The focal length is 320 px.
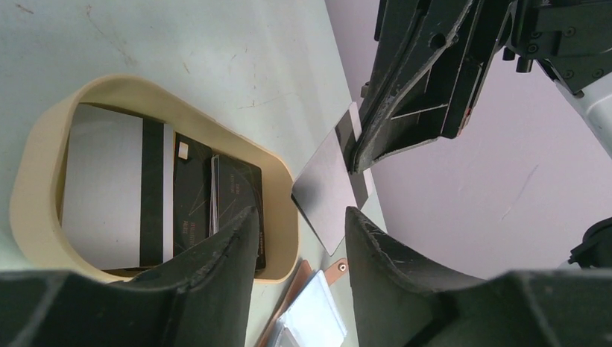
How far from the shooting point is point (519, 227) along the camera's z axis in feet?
2.19

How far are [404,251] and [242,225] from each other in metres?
0.06

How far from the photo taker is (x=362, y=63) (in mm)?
685

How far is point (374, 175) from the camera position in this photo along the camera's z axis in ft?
2.48

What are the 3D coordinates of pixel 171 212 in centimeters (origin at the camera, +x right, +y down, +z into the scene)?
(-7.9, 2.3, 18.8)

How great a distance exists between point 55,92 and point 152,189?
6.9cm

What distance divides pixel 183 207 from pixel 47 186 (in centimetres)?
9.1

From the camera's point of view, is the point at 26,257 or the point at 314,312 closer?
the point at 26,257

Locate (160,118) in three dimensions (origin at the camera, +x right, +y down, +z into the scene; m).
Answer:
(-0.089, -0.034, 0.194)

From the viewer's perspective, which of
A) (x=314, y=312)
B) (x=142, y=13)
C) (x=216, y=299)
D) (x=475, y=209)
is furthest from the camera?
(x=475, y=209)

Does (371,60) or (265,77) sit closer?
(265,77)

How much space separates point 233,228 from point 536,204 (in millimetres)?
724

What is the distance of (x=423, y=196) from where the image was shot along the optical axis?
728mm

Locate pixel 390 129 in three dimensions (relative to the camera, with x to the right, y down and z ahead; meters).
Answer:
(0.049, -0.025, 0.186)

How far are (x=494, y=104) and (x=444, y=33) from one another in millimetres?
541

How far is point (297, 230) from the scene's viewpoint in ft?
0.90

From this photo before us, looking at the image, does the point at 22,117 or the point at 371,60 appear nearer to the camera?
the point at 22,117

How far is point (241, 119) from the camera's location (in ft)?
1.00

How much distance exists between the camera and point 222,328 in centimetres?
8.4

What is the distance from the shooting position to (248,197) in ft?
0.85

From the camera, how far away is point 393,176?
0.74m

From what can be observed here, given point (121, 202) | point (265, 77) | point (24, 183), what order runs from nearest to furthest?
point (24, 183) < point (121, 202) < point (265, 77)

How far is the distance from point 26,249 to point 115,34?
0.14m
